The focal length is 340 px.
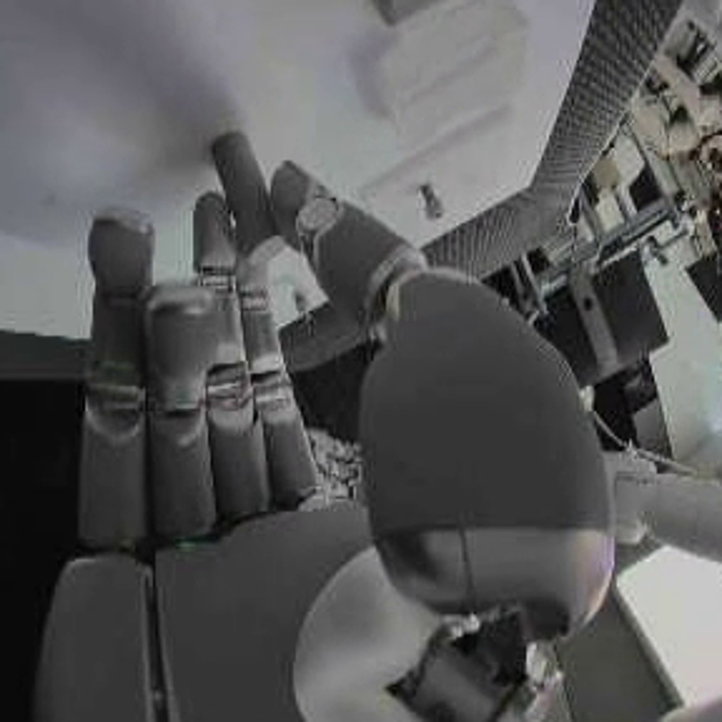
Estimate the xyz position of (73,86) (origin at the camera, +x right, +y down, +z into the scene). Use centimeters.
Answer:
(-8.4, -6.3, 6.2)

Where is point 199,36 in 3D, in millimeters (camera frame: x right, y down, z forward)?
(-48, -78, 75)

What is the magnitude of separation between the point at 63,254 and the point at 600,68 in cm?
35.6

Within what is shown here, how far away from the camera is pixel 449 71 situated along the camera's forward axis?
0.131 metres

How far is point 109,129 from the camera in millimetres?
82

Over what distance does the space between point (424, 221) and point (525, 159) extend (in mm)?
103

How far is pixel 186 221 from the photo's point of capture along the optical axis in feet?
0.487

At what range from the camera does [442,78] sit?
13.5cm

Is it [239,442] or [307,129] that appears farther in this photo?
[307,129]

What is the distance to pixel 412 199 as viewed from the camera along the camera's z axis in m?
0.234

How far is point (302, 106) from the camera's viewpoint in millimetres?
121

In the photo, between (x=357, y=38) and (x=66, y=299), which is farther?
(x=66, y=299)

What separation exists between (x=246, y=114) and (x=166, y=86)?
0.113 ft

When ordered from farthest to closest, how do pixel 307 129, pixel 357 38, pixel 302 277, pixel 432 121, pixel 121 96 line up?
pixel 302 277, pixel 432 121, pixel 307 129, pixel 357 38, pixel 121 96

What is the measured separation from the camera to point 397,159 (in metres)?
0.188

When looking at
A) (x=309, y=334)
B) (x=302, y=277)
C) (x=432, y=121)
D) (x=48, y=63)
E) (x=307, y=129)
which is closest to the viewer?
(x=48, y=63)

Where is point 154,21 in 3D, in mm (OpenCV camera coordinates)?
(-57, -75, 63)

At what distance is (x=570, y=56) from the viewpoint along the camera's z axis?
0.494 ft

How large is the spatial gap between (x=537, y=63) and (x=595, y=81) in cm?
9.9

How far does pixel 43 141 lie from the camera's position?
0.068m

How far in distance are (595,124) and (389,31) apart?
279 millimetres

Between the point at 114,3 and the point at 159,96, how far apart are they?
3.3 centimetres
